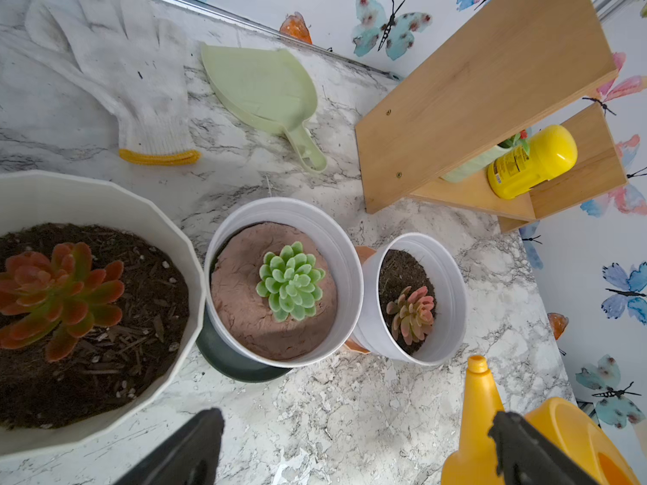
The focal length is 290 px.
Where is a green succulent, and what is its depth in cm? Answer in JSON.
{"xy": [291, 280], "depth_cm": 23.2}
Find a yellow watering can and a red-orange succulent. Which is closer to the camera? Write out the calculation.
Yellow watering can: pixel (474, 428), depth ≈ 23.1 cm
Red-orange succulent: pixel (52, 298), depth ≈ 16.5 cm
Depths: 16.5 < 23.1
Closer: red-orange succulent
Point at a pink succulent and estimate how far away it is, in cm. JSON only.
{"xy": [411, 314], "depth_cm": 31.0}
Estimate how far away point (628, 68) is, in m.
0.571
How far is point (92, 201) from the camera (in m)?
0.184
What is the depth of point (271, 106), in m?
0.398
